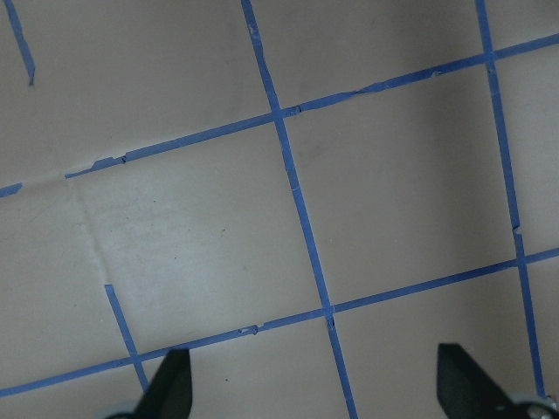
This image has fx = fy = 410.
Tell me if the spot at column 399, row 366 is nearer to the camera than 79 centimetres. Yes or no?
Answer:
Yes
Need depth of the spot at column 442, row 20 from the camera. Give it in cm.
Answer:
Around 43.1 centimetres
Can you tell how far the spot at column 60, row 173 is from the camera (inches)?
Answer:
Around 18.1 inches
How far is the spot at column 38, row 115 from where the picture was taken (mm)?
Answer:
Around 448 millimetres
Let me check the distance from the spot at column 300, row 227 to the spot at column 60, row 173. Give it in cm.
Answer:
Around 28.0 centimetres
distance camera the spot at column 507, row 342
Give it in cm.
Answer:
Around 50.7 centimetres
